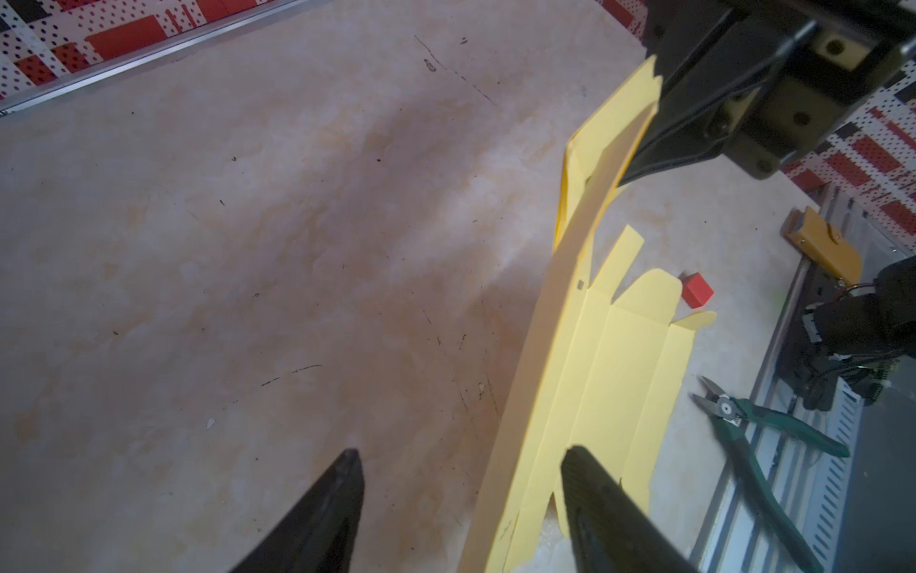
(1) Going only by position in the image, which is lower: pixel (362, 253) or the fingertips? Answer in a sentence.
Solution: In the image, the fingertips appear lower than pixel (362, 253).
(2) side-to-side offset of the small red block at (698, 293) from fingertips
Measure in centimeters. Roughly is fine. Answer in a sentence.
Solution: Measured left/right from the fingertips, the small red block at (698, 293) sits 29 cm right.
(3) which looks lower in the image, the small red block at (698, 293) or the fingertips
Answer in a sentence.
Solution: The fingertips are lower in the image.
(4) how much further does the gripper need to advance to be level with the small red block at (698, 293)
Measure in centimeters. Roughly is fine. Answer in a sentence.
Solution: The approach-axis offset between the TCP and the small red block at (698, 293) is 28 cm.
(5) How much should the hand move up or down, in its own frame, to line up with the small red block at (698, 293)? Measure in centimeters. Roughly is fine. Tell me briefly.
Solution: You'd move 10 cm down.
